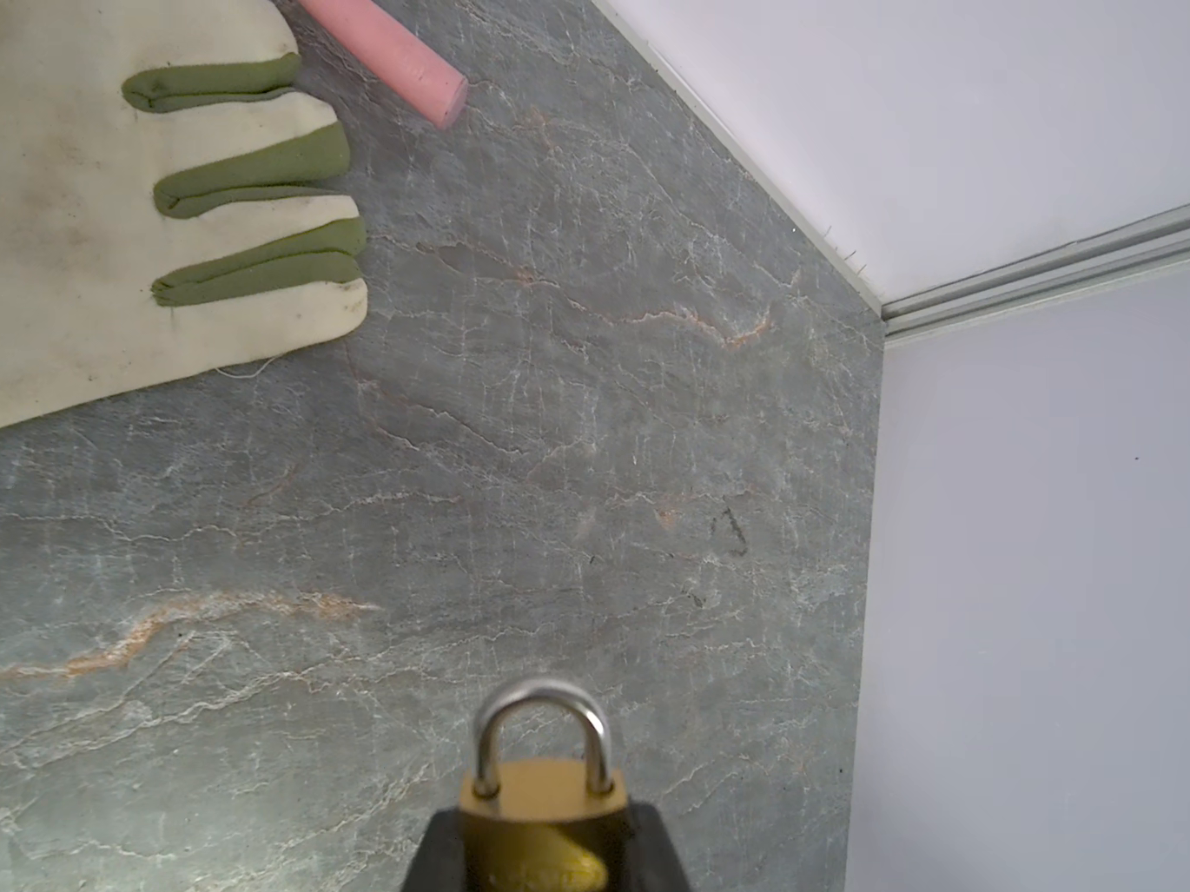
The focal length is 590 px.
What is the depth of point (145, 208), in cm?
23.2
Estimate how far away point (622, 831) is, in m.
0.084
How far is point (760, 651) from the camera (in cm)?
47.7
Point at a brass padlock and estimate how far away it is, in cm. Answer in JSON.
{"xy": [546, 822], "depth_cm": 8.4}
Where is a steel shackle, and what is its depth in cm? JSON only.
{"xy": [586, 707], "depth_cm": 8.3}
